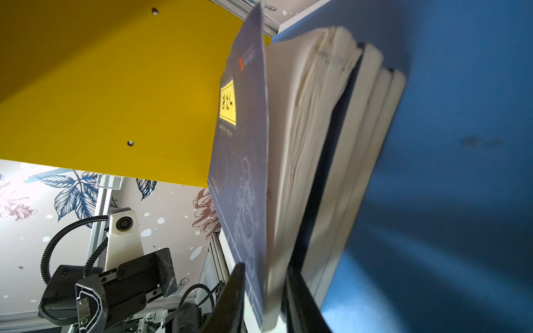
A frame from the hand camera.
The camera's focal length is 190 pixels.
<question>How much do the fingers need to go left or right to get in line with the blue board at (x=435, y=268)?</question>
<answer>To be in line with the blue board at (x=435, y=268), the fingertips should slide 6.6 centimeters right.</answer>
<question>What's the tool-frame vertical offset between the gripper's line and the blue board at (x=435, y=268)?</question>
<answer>To bring the jaws onto the blue board at (x=435, y=268) vertically in the wrist view, the gripper should travel 2.1 centimeters up.</answer>
